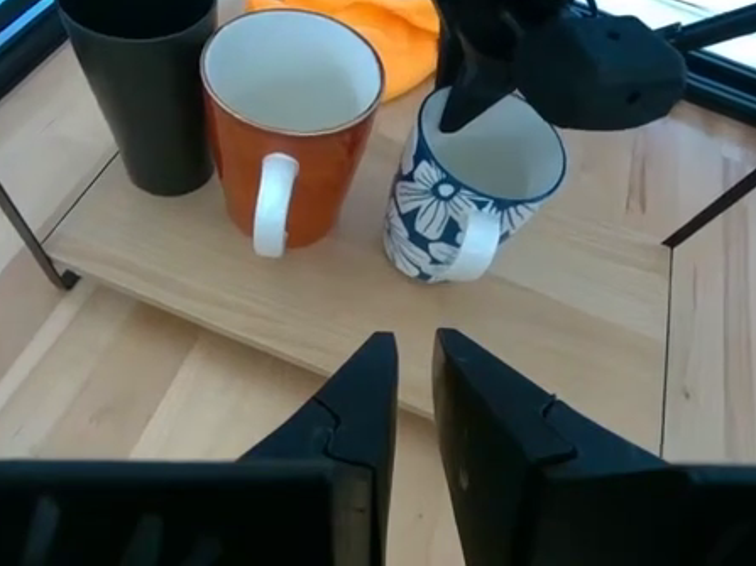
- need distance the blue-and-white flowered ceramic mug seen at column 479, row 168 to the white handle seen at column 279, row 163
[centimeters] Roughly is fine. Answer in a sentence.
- Measured in 3D, the distance from the blue-and-white flowered ceramic mug seen at column 479, row 168 to the white handle seen at column 279, row 163 is 11 cm.
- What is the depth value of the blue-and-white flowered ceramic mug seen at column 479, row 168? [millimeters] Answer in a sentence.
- The blue-and-white flowered ceramic mug seen at column 479, row 168 has a depth from the camera of 307 mm.
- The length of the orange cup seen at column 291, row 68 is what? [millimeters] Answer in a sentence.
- The overall length of the orange cup seen at column 291, row 68 works out to 138 mm.
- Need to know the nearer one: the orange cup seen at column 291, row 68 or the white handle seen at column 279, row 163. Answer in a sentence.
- Checking the orange cup seen at column 291, row 68 against the white handle seen at column 279, row 163, the one with less depth is the white handle.
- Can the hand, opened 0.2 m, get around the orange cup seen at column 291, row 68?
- Yes.
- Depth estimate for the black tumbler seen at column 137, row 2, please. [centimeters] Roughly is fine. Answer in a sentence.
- From where the picture was taken, the black tumbler seen at column 137, row 2 is about 30 cm away.
